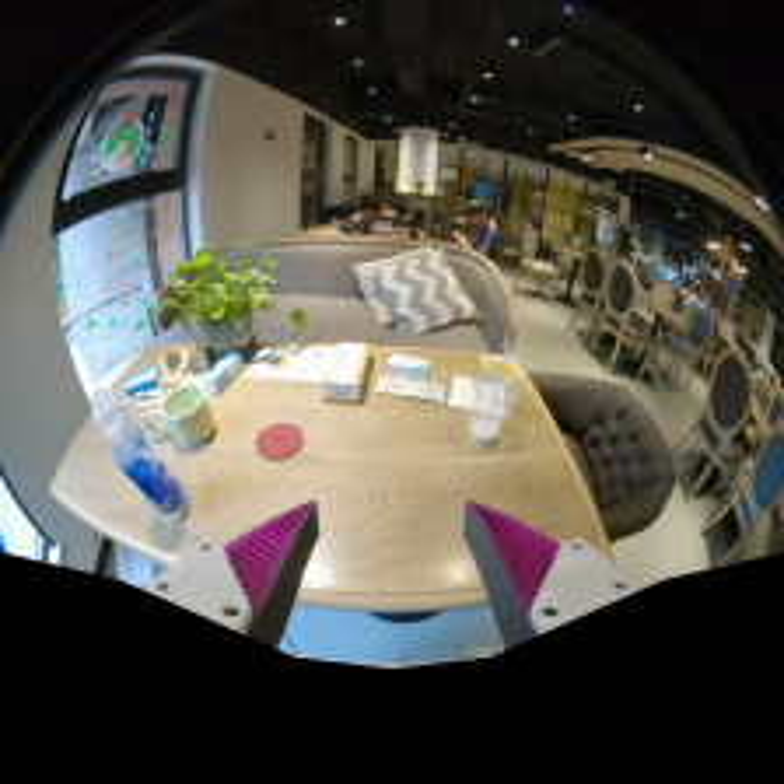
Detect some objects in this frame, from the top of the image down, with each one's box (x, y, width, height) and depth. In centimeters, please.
white cylindrical lamp: [396, 126, 42, 70], 393.8 cm
wooden dining chair: [514, 220, 46, 74], 332.6 cm
green potted plant: [616, 224, 18, 35], 418.3 cm
gray sofa: [158, 234, 360, 116], 159.9 cm
green potted plant: [158, 242, 150, 112], 59.2 cm
gray zigzag pillow: [354, 245, 80, 84], 148.4 cm
gray zigzag pillow: [371, 248, 109, 88], 136.5 cm
wooden dining chair: [570, 248, 39, 84], 232.7 cm
wooden dining chair: [588, 262, 66, 116], 195.0 cm
white box: [322, 343, 49, 59], 59.7 cm
white box: [385, 354, 45, 28], 71.0 cm
gray tufted armchair: [528, 374, 148, 165], 80.5 cm
clear drinking glass: [469, 374, 53, 67], 49.9 cm
light green mug: [147, 385, 70, 67], 44.5 cm
red round coaster: [256, 424, 48, 38], 52.1 cm

